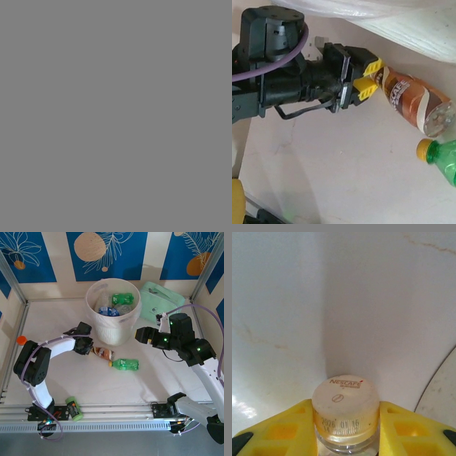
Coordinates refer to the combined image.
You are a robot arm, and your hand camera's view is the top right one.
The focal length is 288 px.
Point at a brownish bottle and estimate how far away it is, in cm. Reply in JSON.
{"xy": [414, 101], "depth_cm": 37.0}
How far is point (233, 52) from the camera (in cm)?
34.8
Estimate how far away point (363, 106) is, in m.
0.510
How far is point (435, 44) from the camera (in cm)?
30.7
